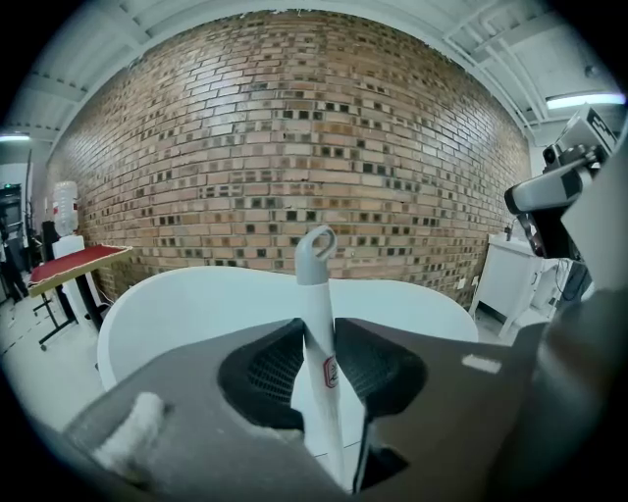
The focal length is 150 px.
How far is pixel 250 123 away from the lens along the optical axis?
0.531 m

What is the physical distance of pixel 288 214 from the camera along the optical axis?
26.13 inches

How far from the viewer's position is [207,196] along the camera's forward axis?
1.952 feet

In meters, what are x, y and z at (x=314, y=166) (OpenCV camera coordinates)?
(-0.008, -0.367, 0.620)

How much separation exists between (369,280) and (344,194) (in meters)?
0.484

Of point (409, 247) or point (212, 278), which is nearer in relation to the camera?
point (212, 278)

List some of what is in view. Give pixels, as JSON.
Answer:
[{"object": "grey loop-topped handle", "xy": [316, 294]}]

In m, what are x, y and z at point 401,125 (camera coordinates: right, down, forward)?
(0.462, -0.661, 0.596)

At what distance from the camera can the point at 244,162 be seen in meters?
0.579

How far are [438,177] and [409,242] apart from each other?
44.2 cm

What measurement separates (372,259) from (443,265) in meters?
0.599

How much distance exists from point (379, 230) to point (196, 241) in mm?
951

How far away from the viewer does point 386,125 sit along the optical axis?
593 millimetres

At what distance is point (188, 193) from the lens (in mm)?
576

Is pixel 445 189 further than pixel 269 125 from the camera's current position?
Yes

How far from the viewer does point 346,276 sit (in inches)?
30.74

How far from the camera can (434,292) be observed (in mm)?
658

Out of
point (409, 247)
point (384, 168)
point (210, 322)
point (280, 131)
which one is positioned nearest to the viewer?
point (210, 322)
